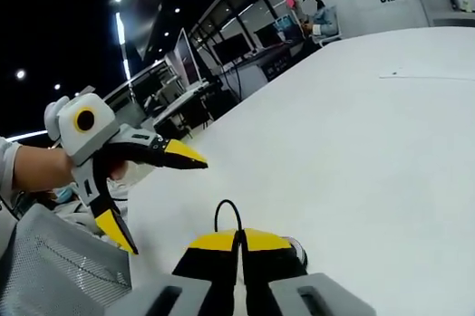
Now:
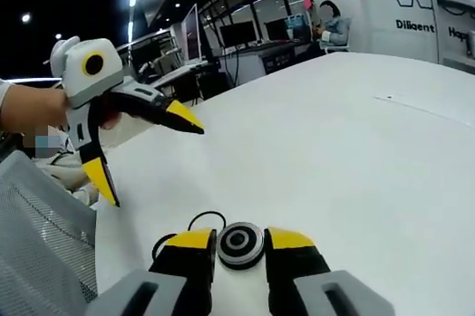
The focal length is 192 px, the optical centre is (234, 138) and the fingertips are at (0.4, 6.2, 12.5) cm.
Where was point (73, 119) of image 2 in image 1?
[79, 176]
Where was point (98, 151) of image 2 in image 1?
[108, 202]
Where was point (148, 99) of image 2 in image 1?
[145, 143]
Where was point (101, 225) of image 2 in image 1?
[134, 266]
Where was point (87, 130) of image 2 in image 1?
[94, 185]
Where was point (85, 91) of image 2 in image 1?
[84, 148]
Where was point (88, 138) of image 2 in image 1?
[96, 193]
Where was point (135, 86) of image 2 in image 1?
[132, 132]
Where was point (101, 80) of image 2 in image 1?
[96, 134]
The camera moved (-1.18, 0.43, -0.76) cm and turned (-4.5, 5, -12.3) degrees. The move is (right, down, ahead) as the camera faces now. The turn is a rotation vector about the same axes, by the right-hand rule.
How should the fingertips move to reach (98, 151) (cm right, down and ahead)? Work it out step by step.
Same point in image 1: (108, 202)
Lens distortion: too large to triangulate
Depth: about 14.8 cm
Right of the camera: about -12.9 cm
Down from the camera: about 1.2 cm
Offset = (right, down, depth) - fingertips = (-12.9, 1.2, 14.8) - (0.4, 6.2, 12.5) = (-13.3, -5.0, 2.3) cm
Would the fingertips close on that exact spot? no
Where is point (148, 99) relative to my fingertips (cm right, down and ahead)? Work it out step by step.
Same point in image 1: (145, 143)
Lens distortion: too large to triangulate
Depth: about 20.1 cm
Right of the camera: about -9.9 cm
Down from the camera: about -4.6 cm
Offset = (right, down, depth) - fingertips = (-9.9, -4.6, 20.1) - (0.4, 6.2, 12.5) = (-10.3, -10.8, 7.6) cm
Would the fingertips close on that exact spot? no
